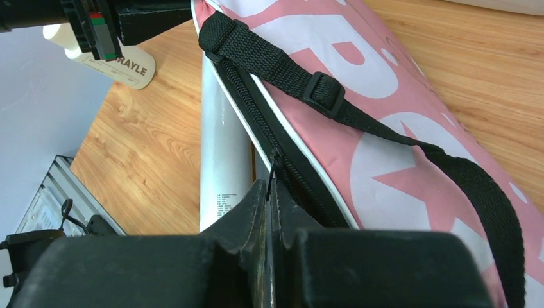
If the pink cover at (399, 194) were slid to the black strap at (229, 42), which way would it move in the image, down or up?
up

Is the pink cover at (399, 194) to the left or right of the zipper teeth at (229, 67) in the image?
right

Someone wants to drag the pink cover at (399, 194) to the black strap at (229, 42). Do they drag it right or left in the picture?
left

Is the pink cover at (399, 194) down or up from the zipper teeth at (229, 67), going by the image?
down

